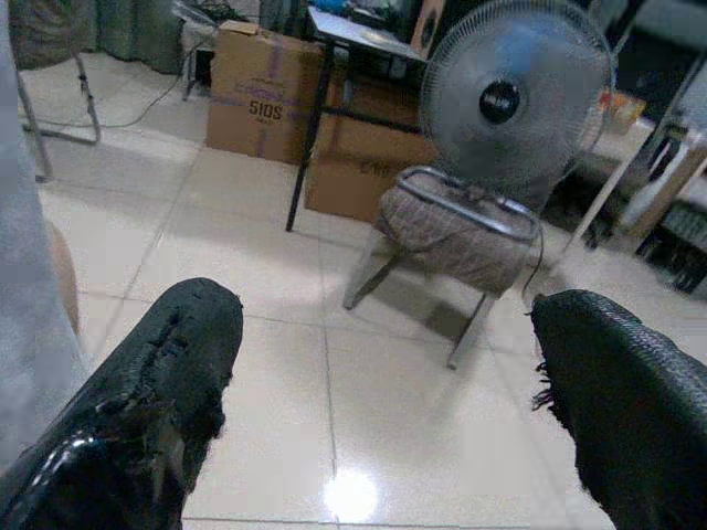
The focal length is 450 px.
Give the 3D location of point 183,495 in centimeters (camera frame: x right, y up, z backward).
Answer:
(-2.7, -3.7, -7.1)

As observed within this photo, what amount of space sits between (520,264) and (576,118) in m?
0.362

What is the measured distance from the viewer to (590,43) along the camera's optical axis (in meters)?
1.032

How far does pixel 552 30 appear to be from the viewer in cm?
100.9

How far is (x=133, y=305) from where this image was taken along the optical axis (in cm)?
114.1

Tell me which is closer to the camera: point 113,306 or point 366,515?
point 366,515

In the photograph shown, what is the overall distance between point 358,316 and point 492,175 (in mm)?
548

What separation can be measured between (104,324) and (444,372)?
2.885 feet

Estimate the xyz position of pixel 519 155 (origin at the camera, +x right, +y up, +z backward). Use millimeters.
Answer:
(405, 261, -1088)

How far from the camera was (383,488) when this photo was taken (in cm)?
92.6

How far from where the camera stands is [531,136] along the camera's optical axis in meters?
1.050

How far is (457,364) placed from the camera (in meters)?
1.242

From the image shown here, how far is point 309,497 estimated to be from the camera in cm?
87.6

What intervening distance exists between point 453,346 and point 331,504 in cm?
61.3

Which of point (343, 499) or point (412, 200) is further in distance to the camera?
point (412, 200)

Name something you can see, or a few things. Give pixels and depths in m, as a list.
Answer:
- fan [503, 106]: 1.023 m

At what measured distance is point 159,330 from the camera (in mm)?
73

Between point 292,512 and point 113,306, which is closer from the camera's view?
point 292,512
